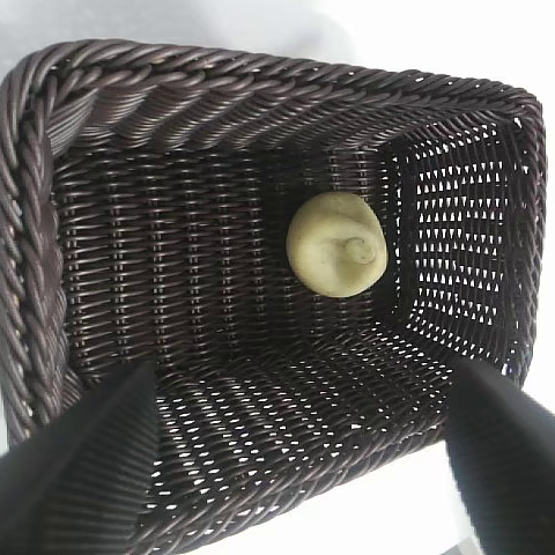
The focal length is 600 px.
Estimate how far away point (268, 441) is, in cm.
27.2
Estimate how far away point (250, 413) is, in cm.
29.1
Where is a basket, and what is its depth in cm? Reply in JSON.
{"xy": [152, 168], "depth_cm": 29.6}
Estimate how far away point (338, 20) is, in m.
0.36
